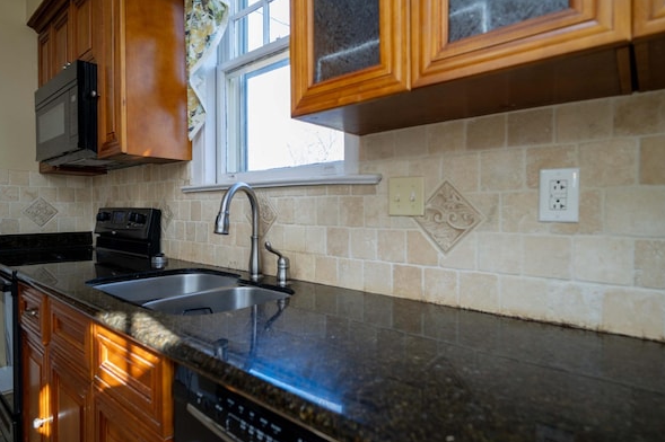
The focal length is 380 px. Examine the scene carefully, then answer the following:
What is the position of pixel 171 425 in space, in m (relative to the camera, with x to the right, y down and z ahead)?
(-0.36, 0.45, 0.83)

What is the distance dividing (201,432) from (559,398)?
641 mm

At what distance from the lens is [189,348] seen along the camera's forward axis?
28.5 inches

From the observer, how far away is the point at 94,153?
190 cm

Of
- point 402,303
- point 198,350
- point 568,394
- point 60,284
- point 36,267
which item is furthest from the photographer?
point 36,267

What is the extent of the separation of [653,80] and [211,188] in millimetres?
1555

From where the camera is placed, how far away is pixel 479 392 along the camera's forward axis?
1.78ft

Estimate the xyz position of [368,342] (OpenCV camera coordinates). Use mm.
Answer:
(71, 241, 754)

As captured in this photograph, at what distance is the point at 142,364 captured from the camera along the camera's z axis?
89 centimetres

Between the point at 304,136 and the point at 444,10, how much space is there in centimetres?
93

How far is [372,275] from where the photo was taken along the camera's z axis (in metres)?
1.20

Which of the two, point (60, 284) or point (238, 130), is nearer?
point (60, 284)

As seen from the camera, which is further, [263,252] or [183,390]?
[263,252]

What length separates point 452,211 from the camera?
102 centimetres

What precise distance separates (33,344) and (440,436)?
1.79m

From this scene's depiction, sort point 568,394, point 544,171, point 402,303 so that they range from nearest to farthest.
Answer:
1. point 568,394
2. point 544,171
3. point 402,303

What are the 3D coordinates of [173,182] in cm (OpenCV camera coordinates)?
(-85, -21, 200)

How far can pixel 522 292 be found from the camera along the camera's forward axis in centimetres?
91

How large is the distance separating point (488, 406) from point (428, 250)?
589 millimetres

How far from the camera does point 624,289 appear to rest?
785 millimetres

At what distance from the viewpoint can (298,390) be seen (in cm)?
55

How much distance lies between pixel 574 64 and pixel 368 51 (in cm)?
38

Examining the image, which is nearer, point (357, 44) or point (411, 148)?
point (357, 44)
